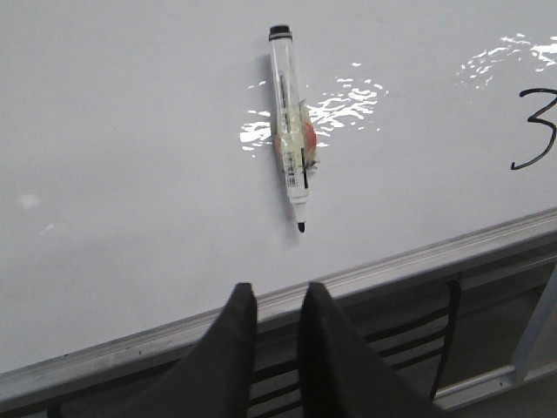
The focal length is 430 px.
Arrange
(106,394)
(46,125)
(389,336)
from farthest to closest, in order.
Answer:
(389,336) → (106,394) → (46,125)

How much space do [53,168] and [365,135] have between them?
214 millimetres

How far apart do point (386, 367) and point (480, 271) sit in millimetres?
399

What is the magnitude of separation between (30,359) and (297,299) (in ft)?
0.62

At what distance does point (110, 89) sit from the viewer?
28.3 cm

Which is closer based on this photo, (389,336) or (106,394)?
(106,394)

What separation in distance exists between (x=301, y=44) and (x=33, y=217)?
0.21m

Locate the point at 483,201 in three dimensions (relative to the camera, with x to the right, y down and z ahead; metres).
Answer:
(0.155, 0.008, 0.328)

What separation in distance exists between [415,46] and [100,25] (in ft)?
0.70

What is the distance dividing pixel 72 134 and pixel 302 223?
0.16m

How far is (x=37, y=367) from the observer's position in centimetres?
29.7

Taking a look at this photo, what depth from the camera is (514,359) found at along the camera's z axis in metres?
0.62

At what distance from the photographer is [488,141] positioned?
0.32 metres

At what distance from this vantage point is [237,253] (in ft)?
1.01

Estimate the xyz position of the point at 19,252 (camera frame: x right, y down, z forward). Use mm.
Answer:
(-172, 41, 288)

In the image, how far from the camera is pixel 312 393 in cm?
9.0

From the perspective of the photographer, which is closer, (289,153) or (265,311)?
(289,153)

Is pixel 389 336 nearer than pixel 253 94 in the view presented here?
No

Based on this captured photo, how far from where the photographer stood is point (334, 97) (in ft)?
1.00

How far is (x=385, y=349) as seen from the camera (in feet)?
1.48

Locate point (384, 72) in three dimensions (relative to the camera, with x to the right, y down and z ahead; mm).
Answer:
(75, -84, 306)

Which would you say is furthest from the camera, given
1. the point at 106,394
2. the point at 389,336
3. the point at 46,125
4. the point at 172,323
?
the point at 389,336

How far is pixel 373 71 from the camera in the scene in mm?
305
